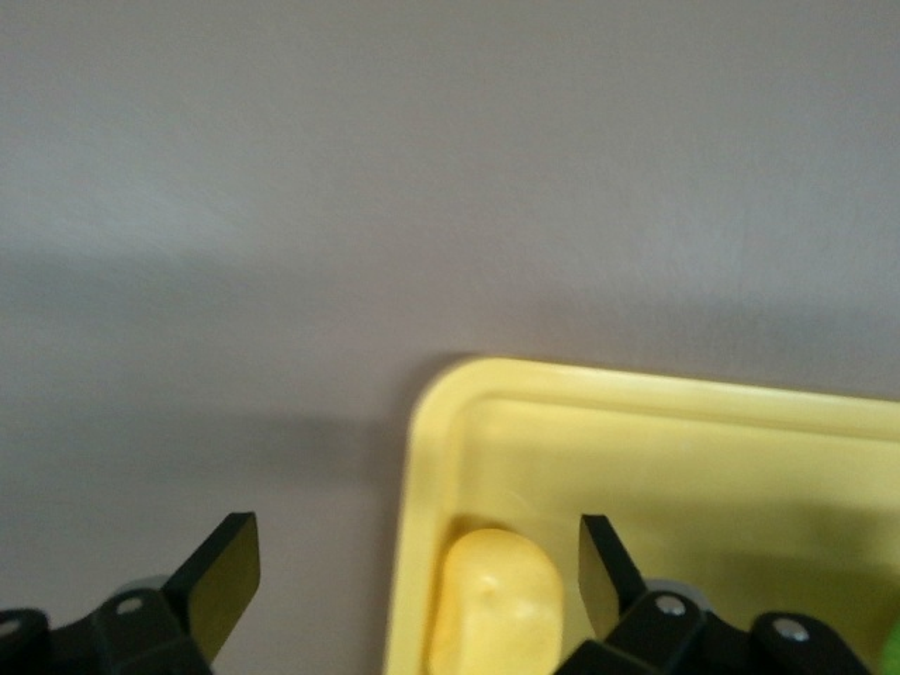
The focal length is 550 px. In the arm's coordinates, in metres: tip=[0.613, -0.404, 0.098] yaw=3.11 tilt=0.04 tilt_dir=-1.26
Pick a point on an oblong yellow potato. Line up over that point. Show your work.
Oblong yellow potato: pixel (498, 622)
Going straight down, the gripper lands at: (435, 469)
Offset right in the image ≈ 0.027 m
Offset up in the image ≈ -0.064 m
Image right, in the arm's axes = (cos(yaw), sin(yaw)) = (cos(3.11), sin(3.11)) = (-1.000, 0.032)
Image up, in the arm's axes = (-sin(yaw), cos(yaw)) = (-0.032, -1.000)
Move = offset right · image right + offset up · image up = 0.027 · (-1.000, 0.032) + (-0.064) · (-0.032, -1.000) = (-0.025, 0.065) m
Goal = tip + move = (0.613, -0.404) + (-0.025, 0.065) = (0.588, -0.339) m
Distance to move = √((-0.025)² + 0.065²) = 0.070 m
Lined up before the move (within 0.02 m)? 0.070 ≥ 0.02, so no
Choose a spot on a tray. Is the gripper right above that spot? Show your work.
Tray: pixel (754, 495)
Going straight down, the gripper lands at: (435, 469)
Offset right in the image ≈ 0.156 m
Offset up in the image ≈ -0.020 m
Image right, in the arm's axes = (cos(yaw), sin(yaw)) = (cos(3.11), sin(3.11)) = (-1.000, 0.032)
Image up, in the arm's axes = (-sin(yaw), cos(yaw)) = (-0.032, -1.000)
Move = offset right · image right + offset up · image up = 0.156 · (-1.000, 0.032) + (-0.020) · (-0.032, -1.000) = (-0.155, 0.025) m
Goal = tip + move = (0.613, -0.404) + (-0.155, 0.025) = (0.458, -0.379) m
Distance to move = √((-0.155)² + 0.025²) = 0.157 m
Lined up (within 0.02 m)? 0.157 ≥ 0.02, so no
